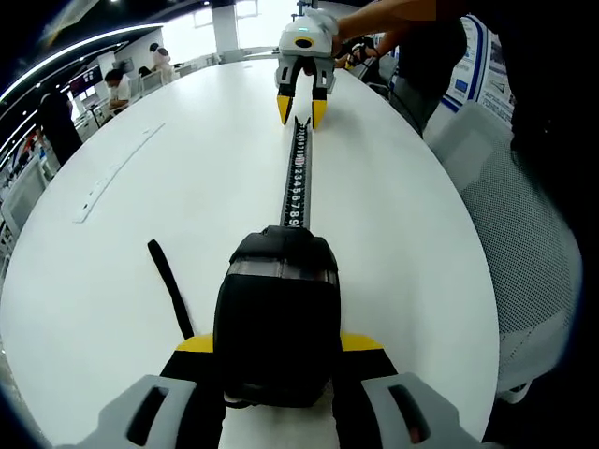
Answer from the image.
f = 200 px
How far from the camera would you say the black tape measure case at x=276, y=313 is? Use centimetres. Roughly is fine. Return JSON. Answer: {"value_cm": 7}
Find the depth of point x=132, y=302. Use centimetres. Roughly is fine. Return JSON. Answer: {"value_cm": 13}
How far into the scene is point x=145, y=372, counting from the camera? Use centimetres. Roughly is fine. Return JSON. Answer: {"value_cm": 10}
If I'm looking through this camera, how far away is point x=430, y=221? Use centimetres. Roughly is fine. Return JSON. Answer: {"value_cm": 19}
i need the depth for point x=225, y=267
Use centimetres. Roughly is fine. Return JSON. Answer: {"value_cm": 15}
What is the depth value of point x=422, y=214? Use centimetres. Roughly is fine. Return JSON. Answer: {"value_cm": 19}
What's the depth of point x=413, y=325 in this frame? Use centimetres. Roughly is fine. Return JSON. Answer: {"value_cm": 13}
